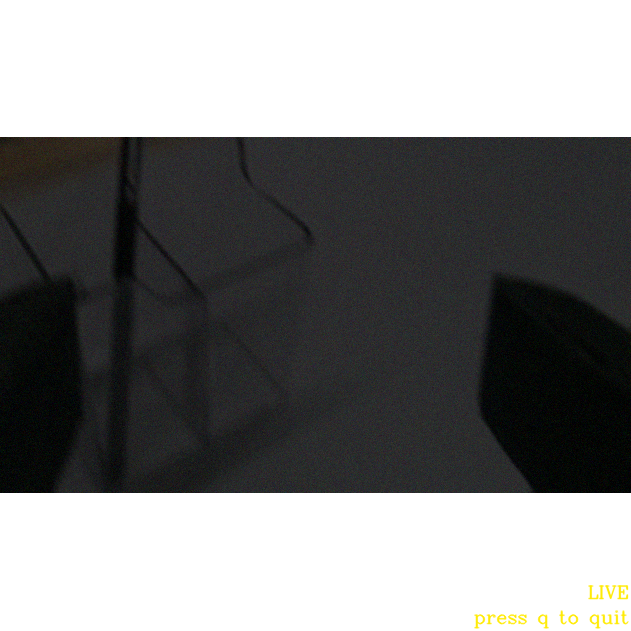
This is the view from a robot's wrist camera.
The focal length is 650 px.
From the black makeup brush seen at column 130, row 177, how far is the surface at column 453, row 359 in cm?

Approximately 16.6 centimetres

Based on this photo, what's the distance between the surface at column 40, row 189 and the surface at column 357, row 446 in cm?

Approximately 15.2 centimetres

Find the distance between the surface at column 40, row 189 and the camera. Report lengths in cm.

Approximately 19.7 centimetres

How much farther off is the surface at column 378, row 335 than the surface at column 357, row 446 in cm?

Approximately 4.4 centimetres

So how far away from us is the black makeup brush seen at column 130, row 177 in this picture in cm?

Approximately 20.6 centimetres

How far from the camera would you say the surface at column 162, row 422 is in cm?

Approximately 22.3 centimetres

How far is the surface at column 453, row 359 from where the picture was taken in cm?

Approximately 30.0 centimetres

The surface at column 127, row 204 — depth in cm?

Approximately 20.6 centimetres

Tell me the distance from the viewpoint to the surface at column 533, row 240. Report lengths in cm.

Approximately 36.9 centimetres

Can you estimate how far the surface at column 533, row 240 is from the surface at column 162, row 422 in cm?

Approximately 23.6 centimetres

